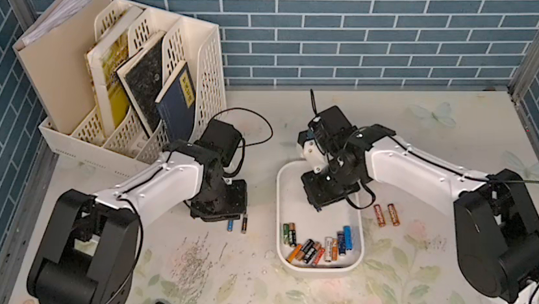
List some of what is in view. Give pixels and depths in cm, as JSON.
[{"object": "yellow cover book", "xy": [111, 97], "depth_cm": 99.6}, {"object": "beige paper folder", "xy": [53, 48], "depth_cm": 90.6}, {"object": "dark blue book", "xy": [178, 101], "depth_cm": 104.2}, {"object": "white perforated file organizer", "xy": [156, 73], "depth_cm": 101.9}, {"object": "black cover book", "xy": [141, 77], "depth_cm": 99.3}]
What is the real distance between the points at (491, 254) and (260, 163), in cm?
58.4
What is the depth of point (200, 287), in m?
0.904
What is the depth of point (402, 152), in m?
0.674
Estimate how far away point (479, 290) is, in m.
0.573
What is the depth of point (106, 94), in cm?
97.8
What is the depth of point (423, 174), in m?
0.623
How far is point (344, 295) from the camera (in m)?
0.893
